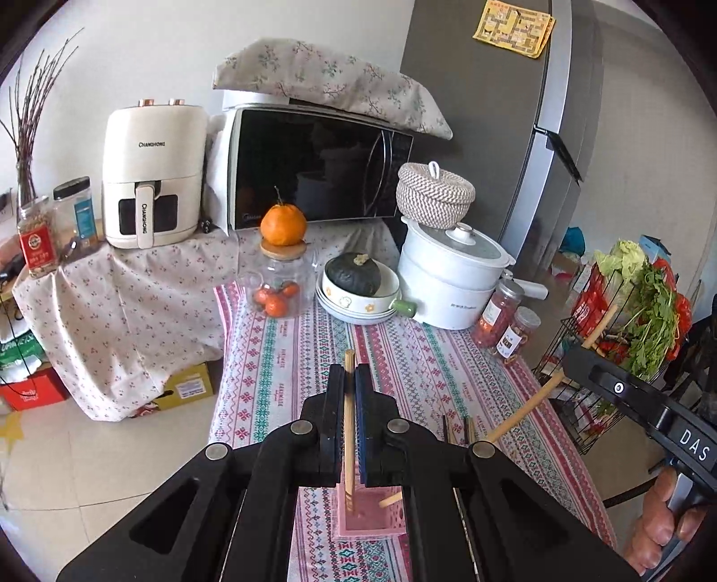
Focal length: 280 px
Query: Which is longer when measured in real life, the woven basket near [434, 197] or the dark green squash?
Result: the woven basket
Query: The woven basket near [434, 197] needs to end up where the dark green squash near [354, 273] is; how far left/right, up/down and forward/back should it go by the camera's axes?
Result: left 0.152 m, then down 0.148 m, then forward 0.014 m
